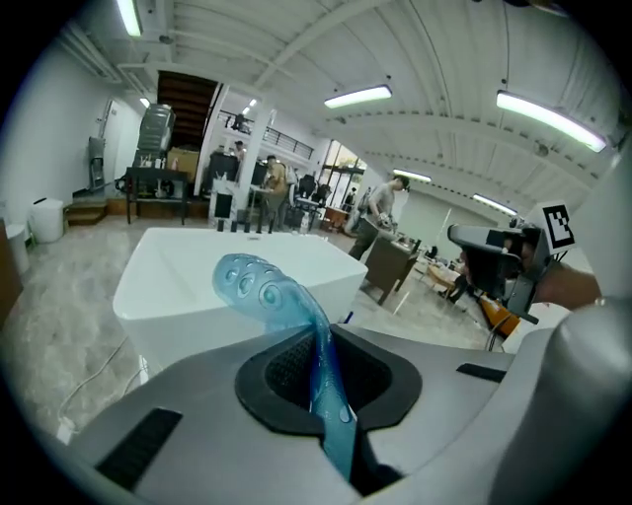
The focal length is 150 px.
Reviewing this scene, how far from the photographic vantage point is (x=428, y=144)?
7.771ft

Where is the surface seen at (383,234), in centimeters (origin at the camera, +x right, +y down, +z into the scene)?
(83.6, -24.0, 185.3)

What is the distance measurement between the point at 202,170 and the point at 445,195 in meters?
7.154

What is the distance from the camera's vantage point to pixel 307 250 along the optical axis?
1.219 m

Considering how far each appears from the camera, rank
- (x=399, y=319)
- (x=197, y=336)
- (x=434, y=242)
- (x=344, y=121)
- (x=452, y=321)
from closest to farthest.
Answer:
1. (x=197, y=336)
2. (x=399, y=319)
3. (x=452, y=321)
4. (x=344, y=121)
5. (x=434, y=242)

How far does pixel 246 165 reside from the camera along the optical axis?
2.556 metres

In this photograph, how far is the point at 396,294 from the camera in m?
2.294

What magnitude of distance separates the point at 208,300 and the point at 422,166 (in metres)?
5.069

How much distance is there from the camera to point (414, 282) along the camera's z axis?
3.119 meters

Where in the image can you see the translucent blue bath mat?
[258, 283]

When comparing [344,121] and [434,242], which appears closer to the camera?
[344,121]

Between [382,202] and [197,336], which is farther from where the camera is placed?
[382,202]

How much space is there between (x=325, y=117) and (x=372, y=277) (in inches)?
148.67

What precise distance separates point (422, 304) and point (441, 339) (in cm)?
82.5

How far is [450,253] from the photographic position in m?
4.524

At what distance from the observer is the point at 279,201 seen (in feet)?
9.669

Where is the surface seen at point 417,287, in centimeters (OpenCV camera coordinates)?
(212.3, 76.1, 287.3)

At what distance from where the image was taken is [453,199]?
4.072 meters
